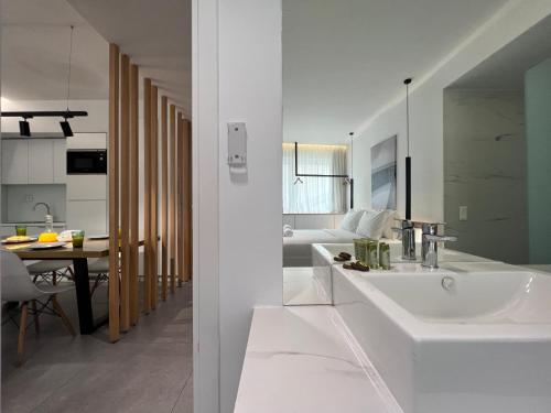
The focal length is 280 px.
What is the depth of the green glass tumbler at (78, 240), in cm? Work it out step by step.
Edge pixels: (78, 231), (78, 248)
True span ≈ 15.1 cm
Apparent span = 248 − 231 = 17 px
Distance from the camera = focal length × true span / apparent span = 280 × 15.1 / 17 = 248.7 cm
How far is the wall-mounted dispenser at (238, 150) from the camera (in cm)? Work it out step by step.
Edge pixels: (237, 122), (237, 171)
True span ≈ 16.7 cm
Apparent span = 171 − 122 = 49 px
Distance from the camera = focal length × true span / apparent span = 280 × 16.7 / 49 = 95.4 cm
